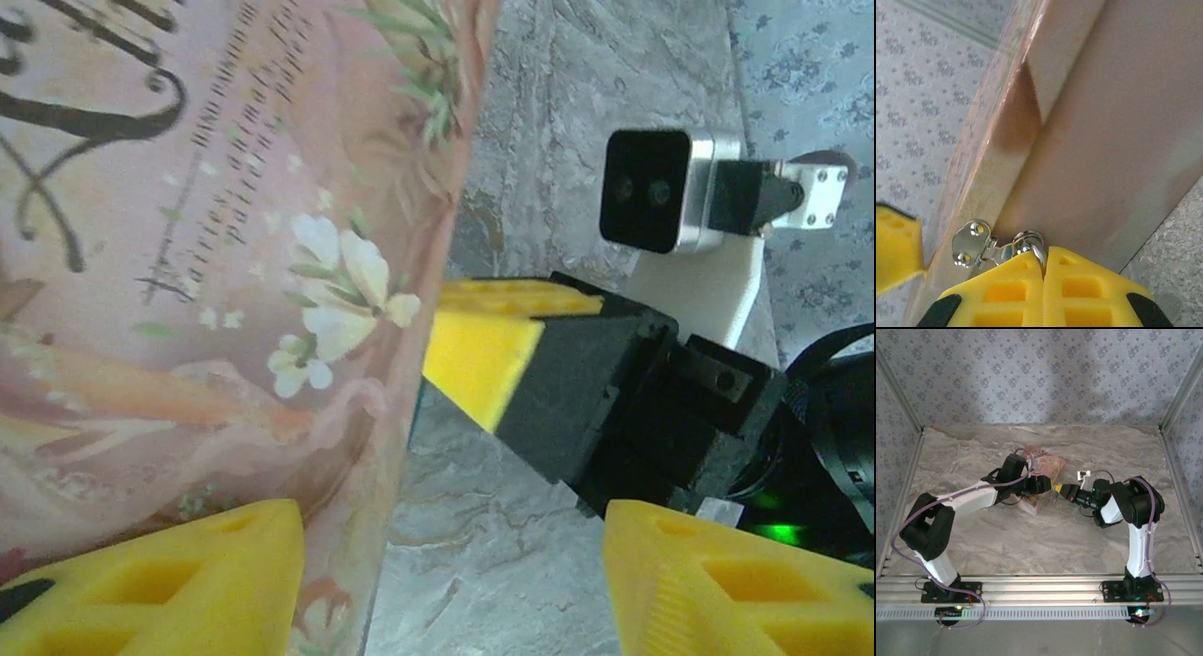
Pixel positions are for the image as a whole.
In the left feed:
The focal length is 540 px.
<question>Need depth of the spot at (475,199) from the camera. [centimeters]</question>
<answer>26.0 centimeters</answer>
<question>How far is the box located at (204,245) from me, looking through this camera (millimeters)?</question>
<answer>86 millimeters</answer>
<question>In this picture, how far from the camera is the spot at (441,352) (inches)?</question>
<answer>6.0 inches</answer>
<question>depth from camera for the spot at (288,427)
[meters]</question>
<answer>0.097 meters</answer>
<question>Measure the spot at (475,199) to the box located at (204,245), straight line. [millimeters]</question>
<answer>189 millimeters</answer>
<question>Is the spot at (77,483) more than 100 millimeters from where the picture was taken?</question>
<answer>no</answer>
